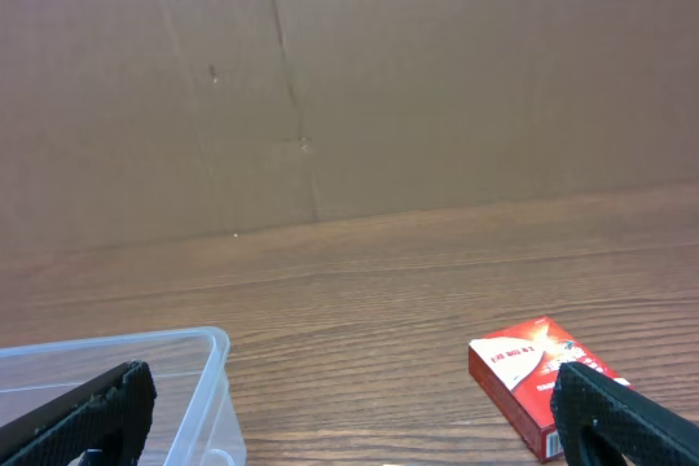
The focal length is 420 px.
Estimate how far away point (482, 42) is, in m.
0.53
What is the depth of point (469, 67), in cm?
54.5
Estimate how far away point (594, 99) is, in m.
0.55
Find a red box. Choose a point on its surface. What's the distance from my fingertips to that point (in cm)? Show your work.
Where the fingertips would meet: at (346, 385), depth ~ 9.5 cm
Red box: at (519, 355), depth ~ 30.5 cm
Ahead = object depth - fingertip depth = 30.5 - 9.5 = 21.0 cm
Right of the fingertips ~ 12.6 cm
Down from the fingertips ~ 5.6 cm
Total distance = sqrt(ahead**2 + right**2 + down**2) = sqrt(21.0**2 + 12.6**2 + 5.6**2) = 25.1 cm
